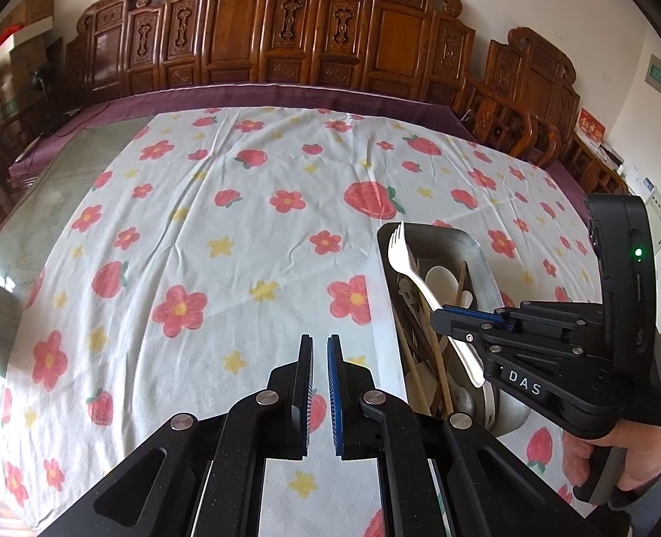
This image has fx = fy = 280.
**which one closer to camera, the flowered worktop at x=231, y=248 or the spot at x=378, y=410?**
the spot at x=378, y=410

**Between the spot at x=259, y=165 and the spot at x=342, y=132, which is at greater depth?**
the spot at x=342, y=132

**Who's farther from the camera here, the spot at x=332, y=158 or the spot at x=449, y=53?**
the spot at x=449, y=53

